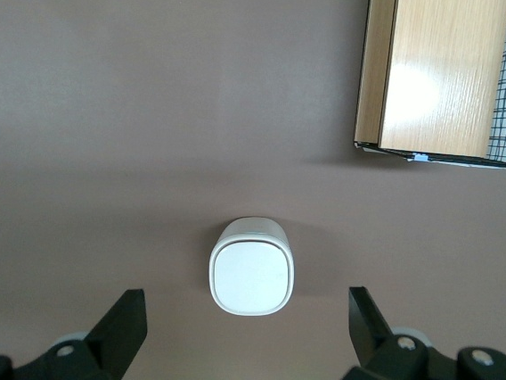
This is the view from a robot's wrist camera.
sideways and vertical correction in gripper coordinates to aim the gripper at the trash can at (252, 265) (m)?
Left by 0.023 m, then down by 0.148 m.
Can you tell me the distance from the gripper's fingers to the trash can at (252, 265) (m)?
Approximately 0.394 m.
